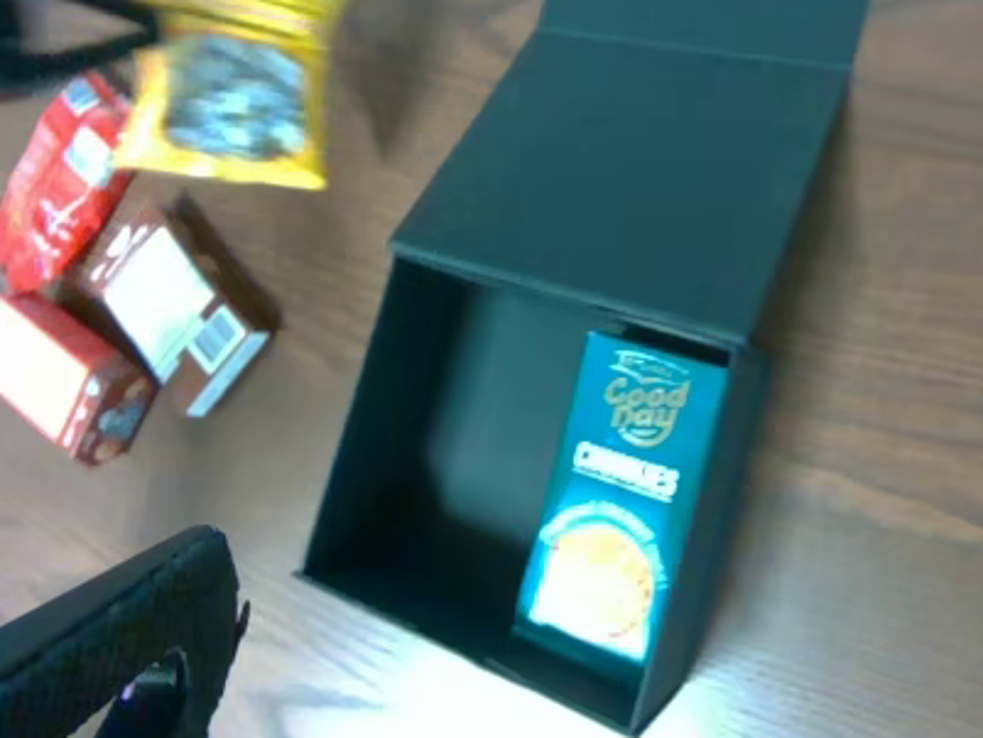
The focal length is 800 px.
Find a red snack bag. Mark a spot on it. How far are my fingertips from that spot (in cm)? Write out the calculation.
Where the fingertips would meet: pixel (608, 587), depth ≈ 9.5 cm
Red snack bag: pixel (64, 185), depth ≈ 60.3 cm
Forward = object depth − fingertip depth = 60.3 − 9.5 = 50.8 cm
Right of the fingertips ≈ -41.7 cm
Down from the fingertips ≈ -11.9 cm
Distance = √(forward² + right² + down²) = √(50.8² + (-41.7)² + (-11.9)²) = 66.8 cm
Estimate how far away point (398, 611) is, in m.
0.407
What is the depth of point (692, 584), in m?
0.385
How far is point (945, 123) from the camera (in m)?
0.416
